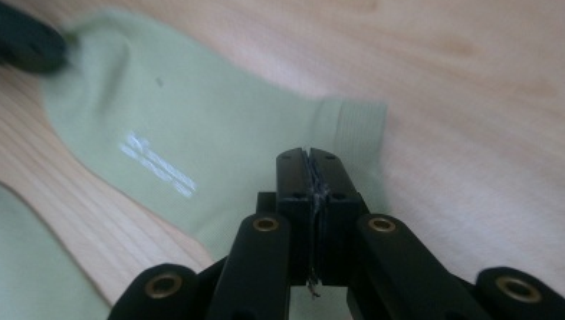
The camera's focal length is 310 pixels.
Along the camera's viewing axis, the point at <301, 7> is 16 cm out.
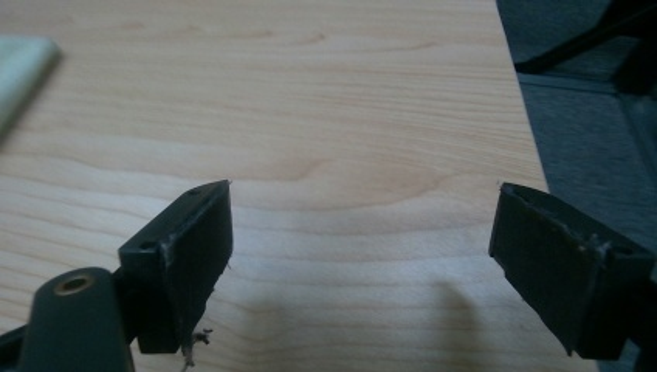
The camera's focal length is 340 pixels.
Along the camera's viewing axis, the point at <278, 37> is 21 cm out.
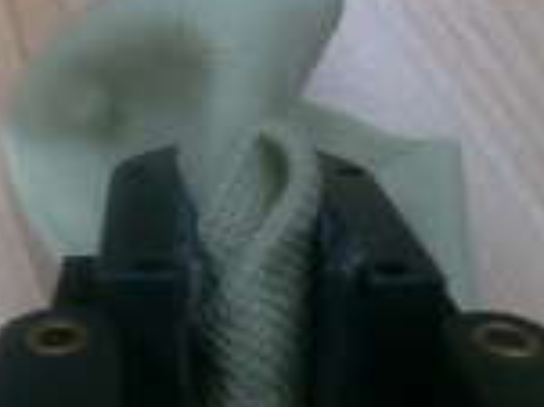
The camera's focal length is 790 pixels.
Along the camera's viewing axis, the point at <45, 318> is 7 cm out.
